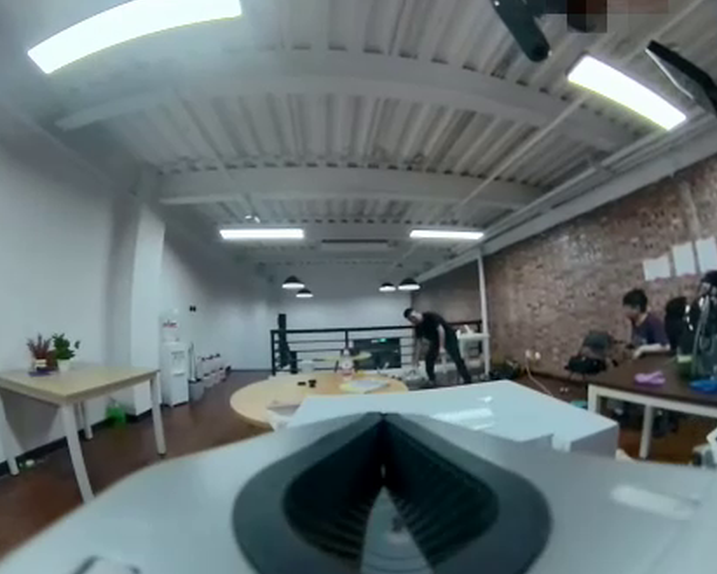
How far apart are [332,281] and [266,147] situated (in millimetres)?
2963

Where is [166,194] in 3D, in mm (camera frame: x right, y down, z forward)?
(-2237, -1062, 2631)

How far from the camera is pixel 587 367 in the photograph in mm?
2252

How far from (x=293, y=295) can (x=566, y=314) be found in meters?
4.477

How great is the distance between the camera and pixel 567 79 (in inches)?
36.05

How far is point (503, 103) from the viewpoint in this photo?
149.4cm

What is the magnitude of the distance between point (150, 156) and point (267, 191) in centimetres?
136.3

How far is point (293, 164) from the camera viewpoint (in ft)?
9.148

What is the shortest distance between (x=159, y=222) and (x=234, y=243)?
1830mm

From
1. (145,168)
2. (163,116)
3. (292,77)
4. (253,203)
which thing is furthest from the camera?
(253,203)

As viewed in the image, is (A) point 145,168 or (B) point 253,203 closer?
(A) point 145,168

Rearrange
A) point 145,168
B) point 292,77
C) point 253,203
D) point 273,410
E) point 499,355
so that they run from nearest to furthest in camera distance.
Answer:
1. point 273,410
2. point 292,77
3. point 145,168
4. point 253,203
5. point 499,355

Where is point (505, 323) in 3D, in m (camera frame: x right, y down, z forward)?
(2.601, 0.660, 4.274)

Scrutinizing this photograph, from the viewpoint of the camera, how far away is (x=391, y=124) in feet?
7.151

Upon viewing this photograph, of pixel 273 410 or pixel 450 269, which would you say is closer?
pixel 273 410

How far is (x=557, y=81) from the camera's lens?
141.8 cm

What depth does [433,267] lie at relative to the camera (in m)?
5.174

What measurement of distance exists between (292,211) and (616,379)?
4243mm

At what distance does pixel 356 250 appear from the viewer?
4799 millimetres

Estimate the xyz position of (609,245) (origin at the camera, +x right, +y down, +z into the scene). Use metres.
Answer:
(2.860, -0.482, 2.266)

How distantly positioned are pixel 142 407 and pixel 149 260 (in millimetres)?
1616

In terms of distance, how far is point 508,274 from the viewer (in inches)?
164.95
